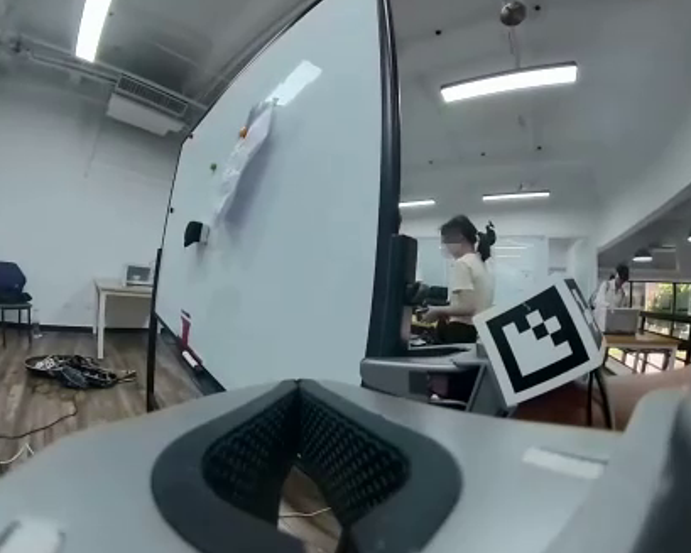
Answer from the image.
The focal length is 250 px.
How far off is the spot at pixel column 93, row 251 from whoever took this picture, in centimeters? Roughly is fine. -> The camera is 216 cm from the spot at pixel column 93, row 251.
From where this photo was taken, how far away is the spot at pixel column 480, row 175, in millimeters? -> It's 5085 mm away.
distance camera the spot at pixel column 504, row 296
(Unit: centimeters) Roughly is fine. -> It's 491 cm away.
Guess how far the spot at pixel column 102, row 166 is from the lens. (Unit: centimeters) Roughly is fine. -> Approximately 210 cm.
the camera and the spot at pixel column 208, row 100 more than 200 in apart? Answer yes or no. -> no
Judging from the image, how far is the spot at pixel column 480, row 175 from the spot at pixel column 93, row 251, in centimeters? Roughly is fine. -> ~689 cm
